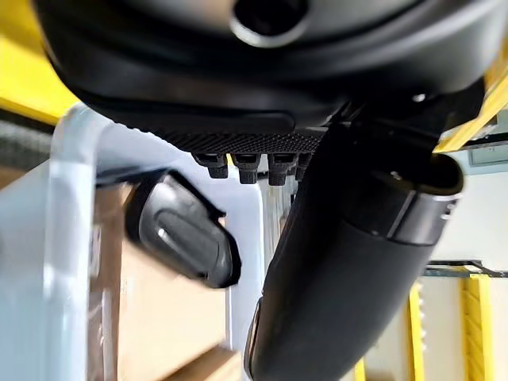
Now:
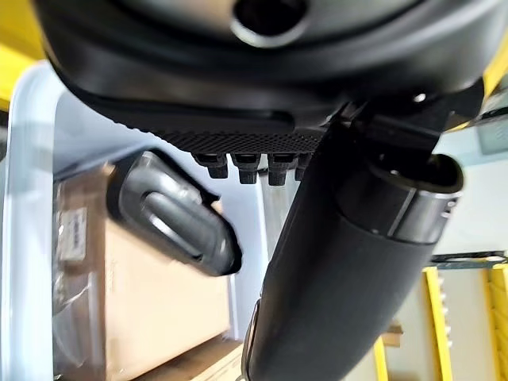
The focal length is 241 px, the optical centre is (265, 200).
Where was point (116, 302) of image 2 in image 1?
[128, 320]
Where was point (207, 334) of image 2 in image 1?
[206, 345]
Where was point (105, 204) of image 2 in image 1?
[124, 225]
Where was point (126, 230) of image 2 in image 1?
[140, 249]
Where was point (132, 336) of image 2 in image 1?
[142, 351]
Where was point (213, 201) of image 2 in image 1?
[220, 217]
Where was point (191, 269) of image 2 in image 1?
[194, 283]
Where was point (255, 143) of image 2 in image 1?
on the gripper
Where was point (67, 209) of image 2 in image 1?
hidden
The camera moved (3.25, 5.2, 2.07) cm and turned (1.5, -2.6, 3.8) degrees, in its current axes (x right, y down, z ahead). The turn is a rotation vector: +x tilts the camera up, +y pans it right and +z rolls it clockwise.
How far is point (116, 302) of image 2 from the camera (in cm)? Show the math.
In image 1: (128, 320)
Lens distortion: small
Corrected for the turn = (128, 320) rotated by (-1.5, 2.6, -3.8) degrees = (149, 333)
Shift in x = 149 - 116 = 33 px
Pixels from centre = 149 - 265 = -116 px
Depth = (focal length * move right - pixels from centre * move ahead) / shift = (241 * 3.25 - (-116) * 2.07) / 33 = (783.25 - (-240.12)) / 33 = 1023.37 / 33 = 31.0 cm
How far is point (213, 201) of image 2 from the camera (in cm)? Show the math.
In image 1: (220, 217)
Lens distortion: small
Corrected for the turn = (220, 217) rotated by (-1.5, 2.6, -3.8) degrees = (233, 226)
Shift in y = 226 - 201 = 25 px
Pixels from centre = 226 - 200 = 26 px
Depth = (focal length * move down - pixels from centre * move ahead) / shift = (241 * 5.2 - 26 * 2.07) / 25 = (1253.2 - 53.82) / 25 = 1199.38 / 25 = 48.0 cm
